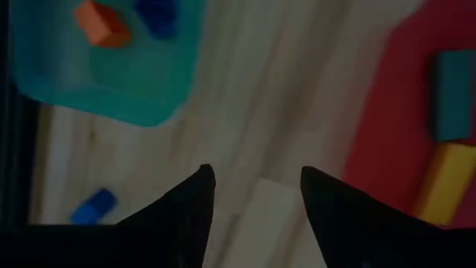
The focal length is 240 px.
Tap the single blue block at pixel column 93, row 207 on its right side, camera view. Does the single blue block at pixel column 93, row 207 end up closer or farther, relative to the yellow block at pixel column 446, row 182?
farther
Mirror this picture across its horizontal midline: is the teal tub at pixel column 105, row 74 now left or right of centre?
left
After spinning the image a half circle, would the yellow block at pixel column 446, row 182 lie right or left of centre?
left
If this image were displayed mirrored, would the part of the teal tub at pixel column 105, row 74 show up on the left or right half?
right
